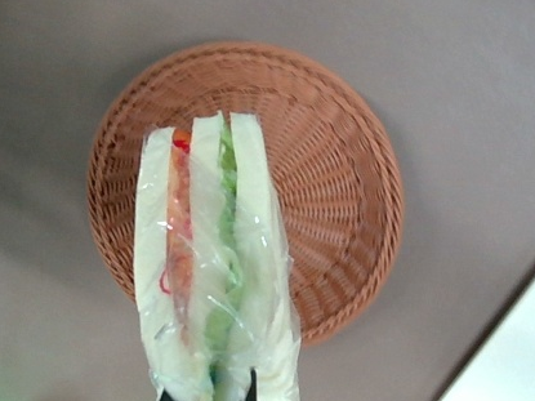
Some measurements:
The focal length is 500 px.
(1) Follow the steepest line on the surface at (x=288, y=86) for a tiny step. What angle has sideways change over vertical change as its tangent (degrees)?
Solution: 34 deg.
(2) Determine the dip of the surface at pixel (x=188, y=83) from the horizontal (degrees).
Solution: 56 deg.
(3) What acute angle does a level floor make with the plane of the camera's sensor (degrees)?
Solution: 18 deg.
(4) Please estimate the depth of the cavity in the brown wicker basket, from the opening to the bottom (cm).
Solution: 4.3 centimetres.
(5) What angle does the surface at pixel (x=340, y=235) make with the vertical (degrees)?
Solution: 89 deg.
